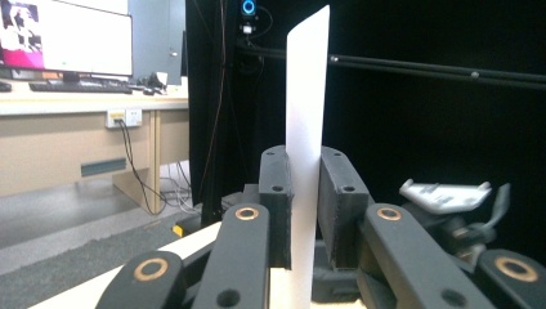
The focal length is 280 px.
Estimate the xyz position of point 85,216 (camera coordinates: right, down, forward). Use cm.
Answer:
(-107.0, 35.5, 158.1)

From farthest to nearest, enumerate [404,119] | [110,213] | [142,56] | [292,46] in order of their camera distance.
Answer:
1. [142,56]
2. [110,213]
3. [404,119]
4. [292,46]

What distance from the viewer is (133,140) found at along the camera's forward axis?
1.482m

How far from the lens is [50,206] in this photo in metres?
1.627

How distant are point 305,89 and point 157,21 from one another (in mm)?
4997

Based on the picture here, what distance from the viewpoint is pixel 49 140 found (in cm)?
120.2

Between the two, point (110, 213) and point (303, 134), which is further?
point (110, 213)

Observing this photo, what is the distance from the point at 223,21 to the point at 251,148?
64.2cm

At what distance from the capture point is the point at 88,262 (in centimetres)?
127.7

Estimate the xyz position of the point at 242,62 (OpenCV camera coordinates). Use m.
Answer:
(-0.154, -0.468, 1.414)

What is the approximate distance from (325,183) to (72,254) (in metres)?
1.614

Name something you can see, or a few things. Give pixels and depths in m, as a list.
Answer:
- monitor (67, 39): 1.428 m

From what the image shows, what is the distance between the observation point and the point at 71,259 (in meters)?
1.278

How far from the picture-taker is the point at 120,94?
146.1 centimetres

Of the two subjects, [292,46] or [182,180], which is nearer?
[292,46]

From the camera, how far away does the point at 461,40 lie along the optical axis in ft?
2.846

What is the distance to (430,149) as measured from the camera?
966 mm

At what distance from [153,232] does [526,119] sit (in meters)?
1.676
